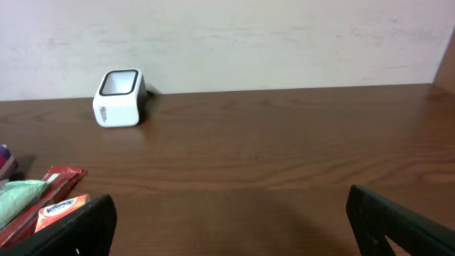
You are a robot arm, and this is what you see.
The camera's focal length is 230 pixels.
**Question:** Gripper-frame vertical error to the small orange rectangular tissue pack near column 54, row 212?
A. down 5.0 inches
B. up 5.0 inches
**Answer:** A. down 5.0 inches

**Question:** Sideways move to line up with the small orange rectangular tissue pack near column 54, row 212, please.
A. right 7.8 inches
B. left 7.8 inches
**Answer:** B. left 7.8 inches

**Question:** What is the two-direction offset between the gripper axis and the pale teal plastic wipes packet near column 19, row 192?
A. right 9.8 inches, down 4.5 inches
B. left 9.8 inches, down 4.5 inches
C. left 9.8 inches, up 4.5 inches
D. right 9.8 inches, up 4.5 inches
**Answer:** B. left 9.8 inches, down 4.5 inches

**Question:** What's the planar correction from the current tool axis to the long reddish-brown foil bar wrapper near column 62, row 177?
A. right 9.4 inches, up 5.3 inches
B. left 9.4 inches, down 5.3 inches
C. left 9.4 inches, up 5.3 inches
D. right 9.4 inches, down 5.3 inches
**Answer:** B. left 9.4 inches, down 5.3 inches

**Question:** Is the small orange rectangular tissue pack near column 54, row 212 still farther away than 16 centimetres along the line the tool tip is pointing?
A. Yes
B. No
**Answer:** B. No

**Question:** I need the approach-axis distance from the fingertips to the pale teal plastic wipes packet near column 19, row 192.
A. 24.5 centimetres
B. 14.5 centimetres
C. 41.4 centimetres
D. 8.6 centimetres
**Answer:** B. 14.5 centimetres

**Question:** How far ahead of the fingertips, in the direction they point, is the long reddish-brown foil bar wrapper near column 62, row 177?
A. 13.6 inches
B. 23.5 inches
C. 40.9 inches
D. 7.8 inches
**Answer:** D. 7.8 inches

